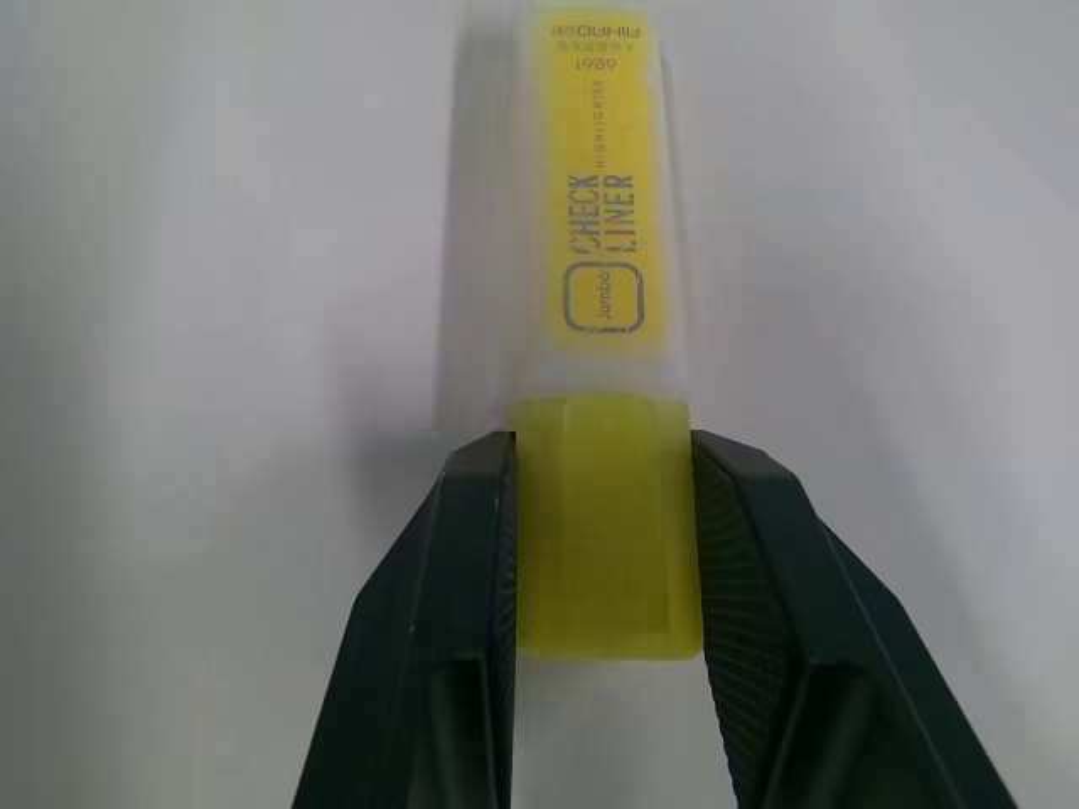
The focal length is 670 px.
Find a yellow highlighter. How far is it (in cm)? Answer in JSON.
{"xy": [609, 585], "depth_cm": 8.5}
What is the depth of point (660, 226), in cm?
10.1
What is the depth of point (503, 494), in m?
0.076
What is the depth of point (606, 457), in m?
0.089
